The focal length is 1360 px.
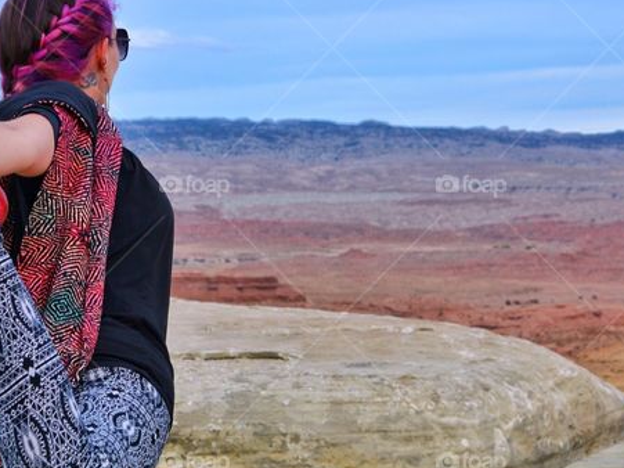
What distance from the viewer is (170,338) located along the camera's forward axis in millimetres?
7988

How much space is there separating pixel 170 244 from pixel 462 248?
88.4ft

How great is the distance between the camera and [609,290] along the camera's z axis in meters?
24.1

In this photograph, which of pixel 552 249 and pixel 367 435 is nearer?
pixel 367 435

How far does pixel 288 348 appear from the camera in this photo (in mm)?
7794

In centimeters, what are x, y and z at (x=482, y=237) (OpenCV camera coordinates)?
(397, 8, 3160)

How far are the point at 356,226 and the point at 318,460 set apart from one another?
23702 millimetres

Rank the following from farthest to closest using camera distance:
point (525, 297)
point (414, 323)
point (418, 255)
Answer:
point (418, 255) > point (525, 297) > point (414, 323)

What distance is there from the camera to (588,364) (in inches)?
688

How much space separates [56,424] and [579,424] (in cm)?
566

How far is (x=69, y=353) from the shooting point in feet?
9.04

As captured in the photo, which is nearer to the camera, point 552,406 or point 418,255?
point 552,406

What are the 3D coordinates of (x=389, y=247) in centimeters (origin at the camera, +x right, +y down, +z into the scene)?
(160, 27, 2812)

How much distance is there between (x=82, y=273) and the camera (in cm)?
282

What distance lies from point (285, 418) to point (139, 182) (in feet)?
13.2

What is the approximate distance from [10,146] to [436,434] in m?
4.62

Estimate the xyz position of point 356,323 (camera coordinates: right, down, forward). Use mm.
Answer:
(280, 562, 8600)

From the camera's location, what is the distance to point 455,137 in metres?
46.0

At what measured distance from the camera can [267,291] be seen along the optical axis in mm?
23370

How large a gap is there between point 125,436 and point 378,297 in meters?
21.1

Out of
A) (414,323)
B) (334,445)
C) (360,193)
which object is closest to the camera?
(334,445)

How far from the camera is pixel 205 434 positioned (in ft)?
22.2

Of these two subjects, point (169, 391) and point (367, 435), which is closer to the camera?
point (169, 391)
